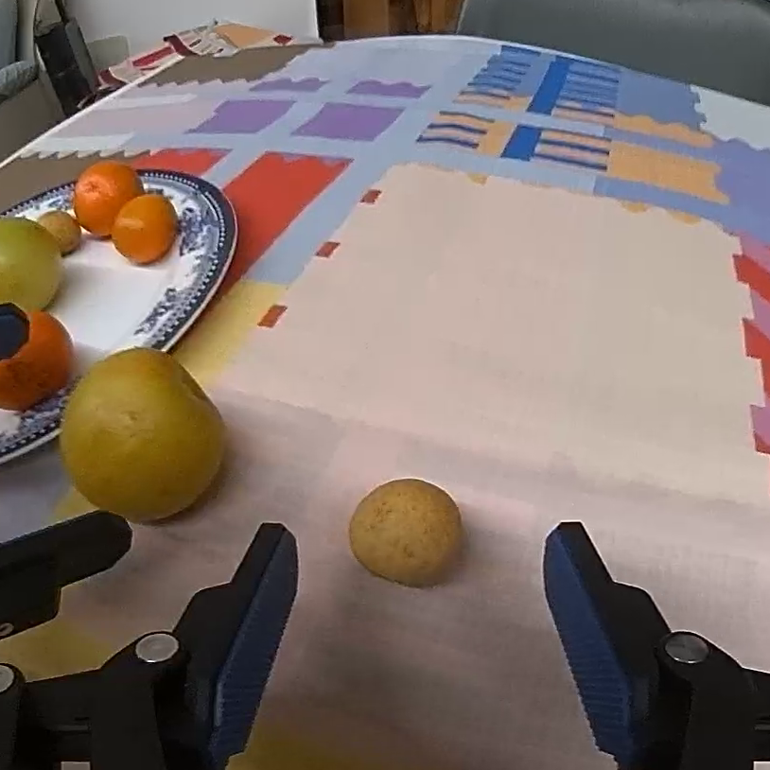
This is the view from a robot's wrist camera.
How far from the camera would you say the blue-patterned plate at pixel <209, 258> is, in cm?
23.3

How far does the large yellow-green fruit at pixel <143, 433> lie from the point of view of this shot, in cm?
13.6

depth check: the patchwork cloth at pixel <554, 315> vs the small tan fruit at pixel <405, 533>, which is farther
patchwork cloth

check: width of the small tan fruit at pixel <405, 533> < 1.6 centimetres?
No

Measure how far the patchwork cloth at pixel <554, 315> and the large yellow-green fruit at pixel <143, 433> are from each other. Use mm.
155

